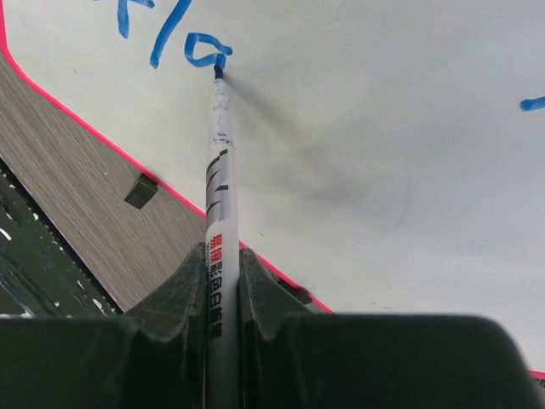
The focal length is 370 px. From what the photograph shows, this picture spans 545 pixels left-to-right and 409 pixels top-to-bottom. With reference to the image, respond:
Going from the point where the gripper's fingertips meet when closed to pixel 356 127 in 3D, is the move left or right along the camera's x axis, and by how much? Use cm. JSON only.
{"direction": "right", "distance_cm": 4.9}

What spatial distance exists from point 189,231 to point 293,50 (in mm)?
192

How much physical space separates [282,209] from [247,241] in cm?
6.4

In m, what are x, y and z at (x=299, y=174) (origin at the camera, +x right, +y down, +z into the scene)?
(0.012, -0.014, 0.174)

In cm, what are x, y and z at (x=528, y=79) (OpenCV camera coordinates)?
(6.4, -3.1, 10.0)

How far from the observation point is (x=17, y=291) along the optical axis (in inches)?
10.94

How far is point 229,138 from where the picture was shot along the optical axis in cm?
12.7

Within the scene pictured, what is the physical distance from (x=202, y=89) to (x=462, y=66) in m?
0.095

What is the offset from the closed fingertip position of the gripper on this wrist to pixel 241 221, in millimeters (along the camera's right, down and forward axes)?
(-1, -9, 92)

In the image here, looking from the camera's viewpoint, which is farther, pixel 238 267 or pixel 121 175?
pixel 121 175

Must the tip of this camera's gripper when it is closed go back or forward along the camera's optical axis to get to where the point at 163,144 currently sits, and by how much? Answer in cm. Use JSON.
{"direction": "forward", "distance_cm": 5.4}

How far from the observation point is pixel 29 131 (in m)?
0.237

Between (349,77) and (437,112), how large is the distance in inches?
1.12

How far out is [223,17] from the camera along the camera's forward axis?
0.121m

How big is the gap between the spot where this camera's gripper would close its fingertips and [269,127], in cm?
5.6

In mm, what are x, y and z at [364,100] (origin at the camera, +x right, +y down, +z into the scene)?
(30, -34, 126)

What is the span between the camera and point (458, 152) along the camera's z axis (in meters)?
0.127

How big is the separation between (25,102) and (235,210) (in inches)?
8.01

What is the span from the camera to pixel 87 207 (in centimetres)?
26.4

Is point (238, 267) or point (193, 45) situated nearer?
point (238, 267)

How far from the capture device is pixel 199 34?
130mm

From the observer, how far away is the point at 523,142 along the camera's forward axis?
0.377 ft

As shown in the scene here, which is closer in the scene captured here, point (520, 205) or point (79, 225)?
point (520, 205)

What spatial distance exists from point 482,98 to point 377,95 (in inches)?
1.12

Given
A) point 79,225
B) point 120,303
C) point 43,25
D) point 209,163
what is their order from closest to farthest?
point 209,163, point 43,25, point 79,225, point 120,303

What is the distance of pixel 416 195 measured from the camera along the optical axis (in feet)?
0.500

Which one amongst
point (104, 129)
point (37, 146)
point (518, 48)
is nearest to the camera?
point (518, 48)
